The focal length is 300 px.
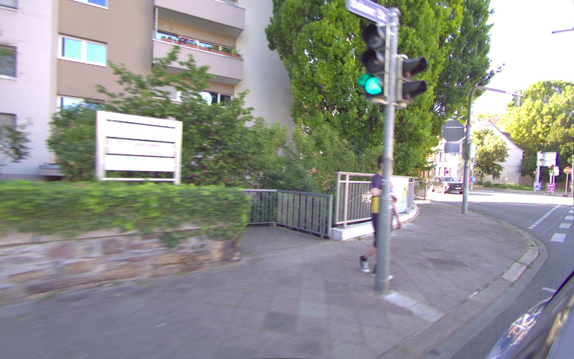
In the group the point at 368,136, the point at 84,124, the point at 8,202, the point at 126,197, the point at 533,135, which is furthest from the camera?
the point at 533,135

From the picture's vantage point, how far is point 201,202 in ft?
12.8

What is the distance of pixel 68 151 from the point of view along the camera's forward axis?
540 centimetres

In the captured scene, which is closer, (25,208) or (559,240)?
(25,208)

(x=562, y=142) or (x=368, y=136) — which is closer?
(x=368, y=136)

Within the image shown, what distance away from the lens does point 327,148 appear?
950cm

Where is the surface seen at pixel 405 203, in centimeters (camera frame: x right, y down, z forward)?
(374, 80, 910)

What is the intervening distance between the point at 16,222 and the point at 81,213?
20.3 inches

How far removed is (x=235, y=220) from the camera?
810 cm

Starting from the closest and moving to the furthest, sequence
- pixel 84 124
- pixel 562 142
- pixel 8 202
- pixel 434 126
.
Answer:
pixel 8 202 → pixel 84 124 → pixel 434 126 → pixel 562 142

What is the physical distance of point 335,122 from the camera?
11830 millimetres

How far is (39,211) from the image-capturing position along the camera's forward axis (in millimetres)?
2909

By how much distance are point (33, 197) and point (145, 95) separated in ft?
11.1

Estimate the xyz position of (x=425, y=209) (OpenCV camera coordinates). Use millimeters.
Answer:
(5736, 1285, 11932)

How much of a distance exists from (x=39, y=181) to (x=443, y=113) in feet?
52.4

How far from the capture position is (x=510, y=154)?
45.7 metres

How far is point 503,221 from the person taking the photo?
33.7 feet

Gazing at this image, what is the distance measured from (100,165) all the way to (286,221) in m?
4.32

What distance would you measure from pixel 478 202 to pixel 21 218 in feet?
66.6

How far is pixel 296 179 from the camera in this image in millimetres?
8128

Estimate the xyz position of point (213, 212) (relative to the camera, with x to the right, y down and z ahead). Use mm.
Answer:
(-937, 474, 4018)

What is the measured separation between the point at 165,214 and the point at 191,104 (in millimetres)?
3469
